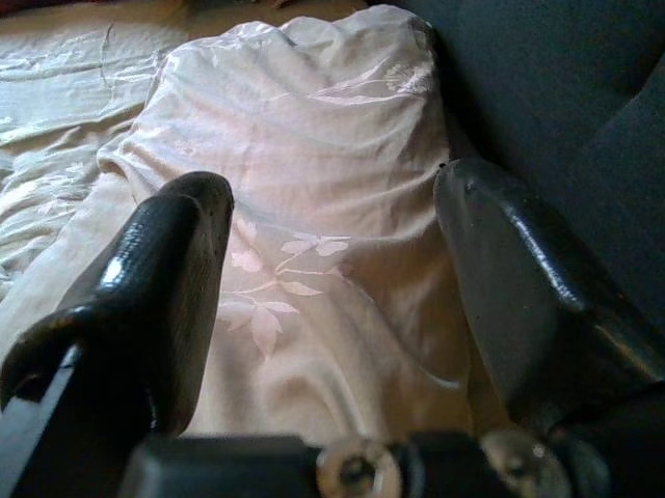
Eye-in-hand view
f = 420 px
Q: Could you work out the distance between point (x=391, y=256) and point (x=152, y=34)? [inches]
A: 31.0 in
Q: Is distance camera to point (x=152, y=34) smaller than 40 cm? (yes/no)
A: no
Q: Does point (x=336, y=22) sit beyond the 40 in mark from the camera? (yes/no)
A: no
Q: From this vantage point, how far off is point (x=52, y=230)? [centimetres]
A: 53.0 cm
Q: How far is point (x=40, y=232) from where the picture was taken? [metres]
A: 0.529 m
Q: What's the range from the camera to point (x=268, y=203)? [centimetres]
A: 33.7 cm
